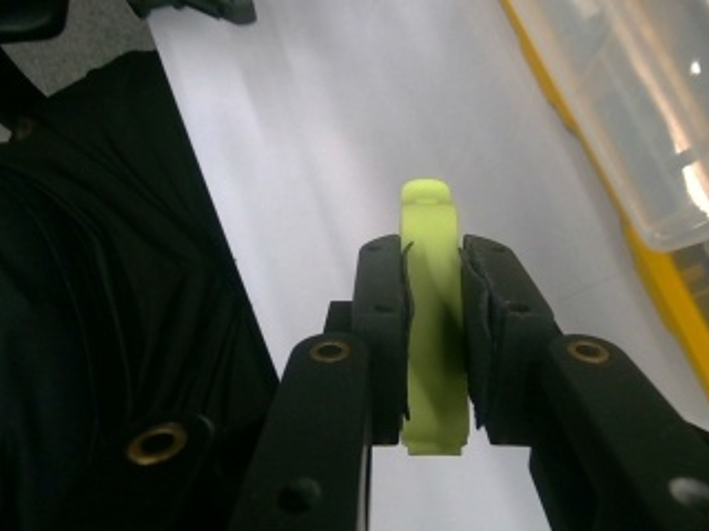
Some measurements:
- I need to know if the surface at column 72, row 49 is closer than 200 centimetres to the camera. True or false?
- true
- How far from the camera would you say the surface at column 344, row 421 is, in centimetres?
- I'd say 5.7 centimetres.
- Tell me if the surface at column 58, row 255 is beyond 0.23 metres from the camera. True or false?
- true
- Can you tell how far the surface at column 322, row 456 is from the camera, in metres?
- It's about 0.052 metres away.
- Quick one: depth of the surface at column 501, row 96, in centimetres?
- I'd say 36.8 centimetres.
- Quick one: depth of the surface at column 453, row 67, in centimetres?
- 37.6 centimetres, roughly.
